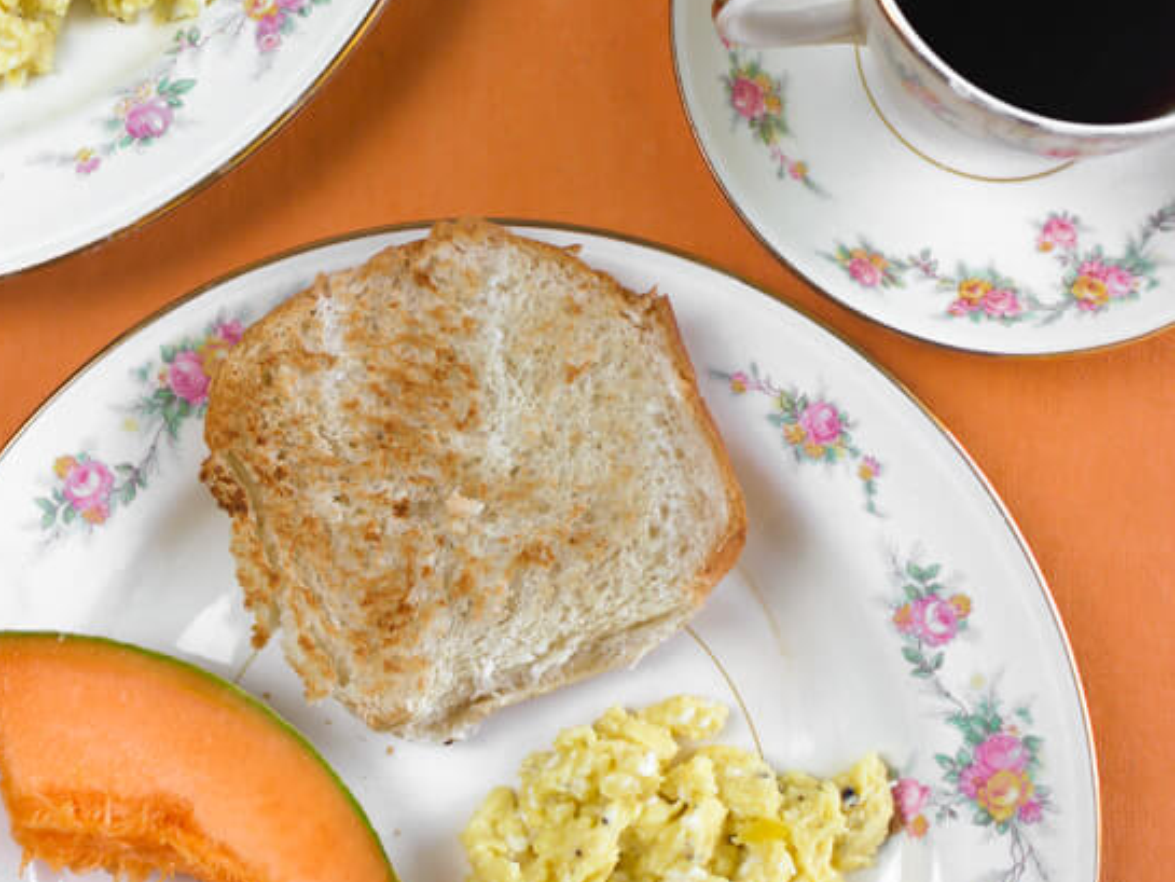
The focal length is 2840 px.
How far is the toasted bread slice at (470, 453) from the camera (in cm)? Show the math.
Endpoints: (235, 575), (692, 374)
Actual span ≈ 10.2 cm
Apparent span = √((692 - 235)² + (575 - 374)²) = 499 px
Distance from the camera = focal length · actual span / apparent span = 2840 · 10.2 / 499 = 58.1 cm
